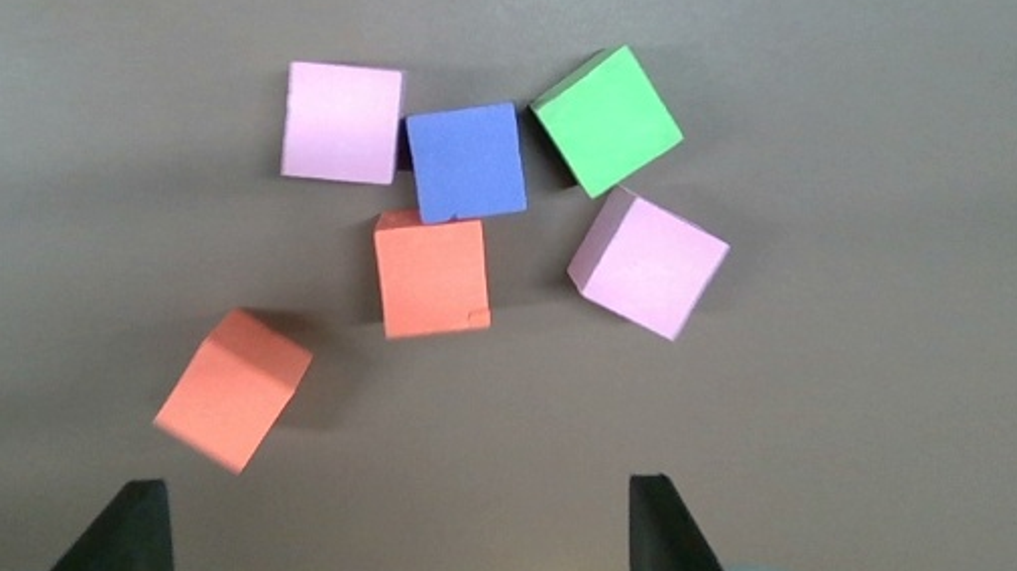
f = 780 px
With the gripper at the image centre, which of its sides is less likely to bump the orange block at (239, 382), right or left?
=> right
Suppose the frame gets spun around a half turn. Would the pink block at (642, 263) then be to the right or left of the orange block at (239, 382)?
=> left
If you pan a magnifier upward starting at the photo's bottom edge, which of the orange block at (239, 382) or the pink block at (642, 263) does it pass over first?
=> the orange block
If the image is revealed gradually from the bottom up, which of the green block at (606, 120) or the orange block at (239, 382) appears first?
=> the orange block
